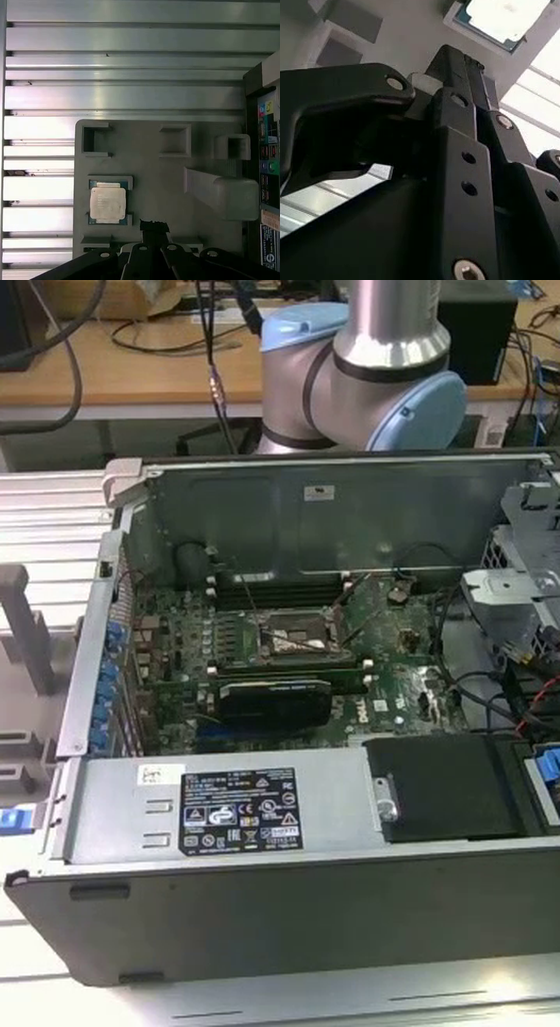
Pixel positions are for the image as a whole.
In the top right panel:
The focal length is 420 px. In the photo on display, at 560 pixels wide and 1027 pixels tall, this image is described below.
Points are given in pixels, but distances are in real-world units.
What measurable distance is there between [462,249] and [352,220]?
2.0 cm

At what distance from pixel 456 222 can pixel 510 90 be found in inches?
10.20

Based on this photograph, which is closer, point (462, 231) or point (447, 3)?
point (462, 231)

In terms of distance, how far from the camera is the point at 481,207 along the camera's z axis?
0.084 metres

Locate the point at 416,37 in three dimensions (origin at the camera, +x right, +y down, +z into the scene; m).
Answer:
(-0.002, -0.072, 0.291)

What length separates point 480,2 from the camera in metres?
0.259

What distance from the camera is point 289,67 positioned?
0.154 metres

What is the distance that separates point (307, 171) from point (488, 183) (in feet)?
0.145

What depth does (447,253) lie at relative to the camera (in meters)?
0.069

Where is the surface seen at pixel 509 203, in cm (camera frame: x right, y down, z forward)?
(2.1, 1.5, 10.2)

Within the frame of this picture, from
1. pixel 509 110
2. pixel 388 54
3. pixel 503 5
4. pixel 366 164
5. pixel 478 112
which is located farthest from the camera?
pixel 509 110

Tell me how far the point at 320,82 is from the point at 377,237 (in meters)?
0.043

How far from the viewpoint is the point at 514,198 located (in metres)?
0.101

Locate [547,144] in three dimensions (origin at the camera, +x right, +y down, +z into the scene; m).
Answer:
(0.107, 0.003, 0.353)

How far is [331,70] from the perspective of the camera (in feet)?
0.352

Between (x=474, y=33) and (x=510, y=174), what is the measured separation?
0.185 metres

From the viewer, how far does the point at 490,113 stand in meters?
0.136

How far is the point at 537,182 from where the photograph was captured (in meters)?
0.100

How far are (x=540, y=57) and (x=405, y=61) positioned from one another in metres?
0.099

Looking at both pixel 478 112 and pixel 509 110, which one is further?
pixel 509 110

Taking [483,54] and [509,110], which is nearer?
[483,54]

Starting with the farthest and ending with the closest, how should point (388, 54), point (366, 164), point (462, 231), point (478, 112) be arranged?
point (388, 54) > point (478, 112) > point (366, 164) > point (462, 231)

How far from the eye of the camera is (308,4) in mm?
155
